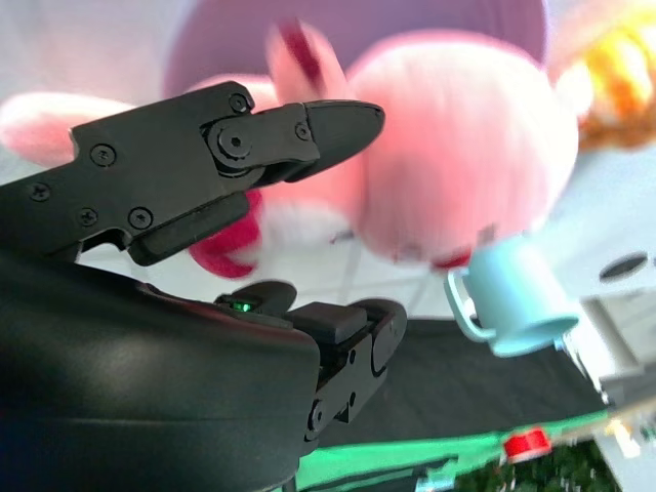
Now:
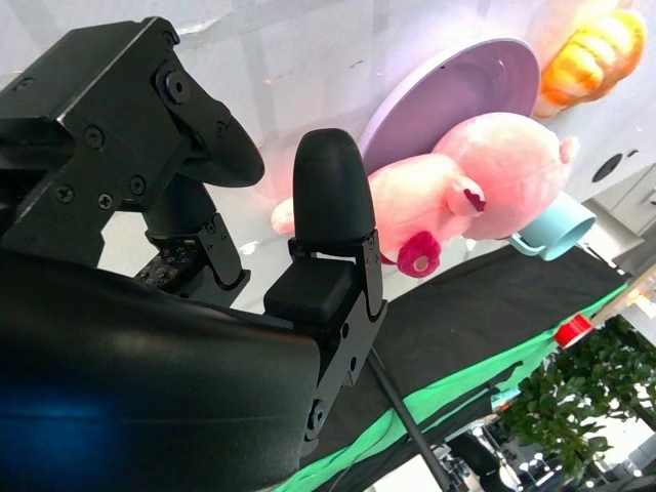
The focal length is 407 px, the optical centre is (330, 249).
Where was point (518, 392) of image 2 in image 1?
[451, 483]
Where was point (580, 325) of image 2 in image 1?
[537, 440]
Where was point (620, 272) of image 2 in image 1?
[604, 396]
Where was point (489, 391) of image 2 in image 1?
[415, 473]
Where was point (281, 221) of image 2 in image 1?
[29, 127]
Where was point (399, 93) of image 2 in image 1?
out of view
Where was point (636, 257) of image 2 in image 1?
[629, 386]
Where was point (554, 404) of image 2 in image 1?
out of view
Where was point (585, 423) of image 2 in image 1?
out of view
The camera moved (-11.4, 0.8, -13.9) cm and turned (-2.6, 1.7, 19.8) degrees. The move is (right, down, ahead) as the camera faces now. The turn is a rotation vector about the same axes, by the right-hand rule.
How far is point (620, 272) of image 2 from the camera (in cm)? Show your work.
In image 1: (604, 396)
Lens distortion: small
Corrected for the turn = (604, 396) rotated by (2.6, -1.7, -19.8) degrees = (614, 277)
Shift in x = 614 − 620 = -6 px, too small to triangulate
Depth by eye ≈ 106.7 cm
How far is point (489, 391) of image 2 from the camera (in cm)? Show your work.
In image 1: (415, 473)
Lens distortion: small
Corrected for the turn = (415, 473) rotated by (2.6, -1.7, -19.8) degrees = (467, 410)
Shift in x = 467 − 489 = -22 px
Pixels from centre = 467 − 330 = 137 px
Depth = (focal length × move right − pixels from centre × move ahead) / shift = (407 × (-11.4) − 137 × (-13.9)) / (-22) = (-4639.8 − (-1904.3)) / (-22) = -2735.5 / (-22) = 124.3 cm
